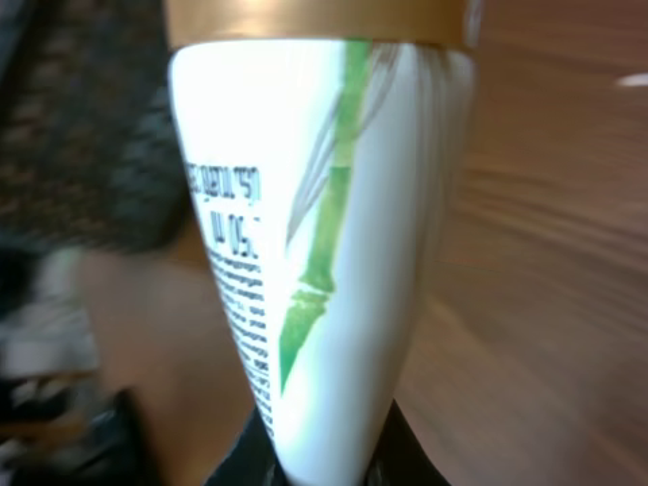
The camera sees the spot at pixel 10,141 at a depth of 17 in.
The depth at the spot at pixel 97,409 is 25 in.
Checking the spot at pixel 552,88 against the spot at pixel 178,408, the one with less depth is the spot at pixel 552,88.
The distance from the camera to the spot at pixel 185,270 comes out to 24 in.
The distance separating the spot at pixel 178,408 and the spot at pixel 185,270 is roughly 7 in.
